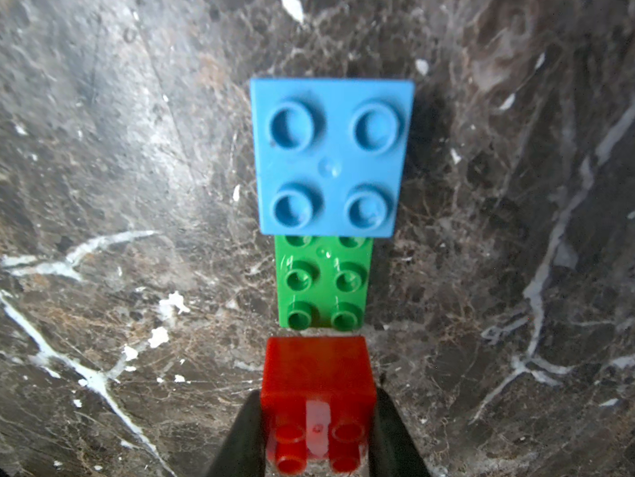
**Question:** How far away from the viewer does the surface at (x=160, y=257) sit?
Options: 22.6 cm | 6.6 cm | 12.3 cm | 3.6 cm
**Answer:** 12.3 cm

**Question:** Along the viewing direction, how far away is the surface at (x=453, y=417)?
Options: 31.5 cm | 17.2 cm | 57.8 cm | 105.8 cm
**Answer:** 17.2 cm

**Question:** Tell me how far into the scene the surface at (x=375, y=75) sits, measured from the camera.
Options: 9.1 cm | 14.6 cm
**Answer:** 9.1 cm

